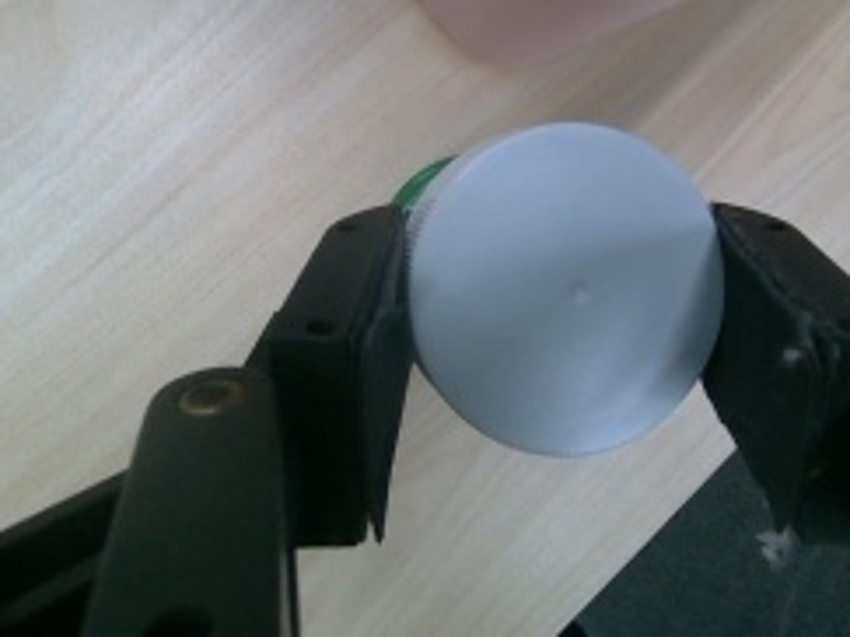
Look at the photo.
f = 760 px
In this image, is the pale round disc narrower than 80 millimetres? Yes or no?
Yes.
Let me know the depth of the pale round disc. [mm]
92 millimetres.
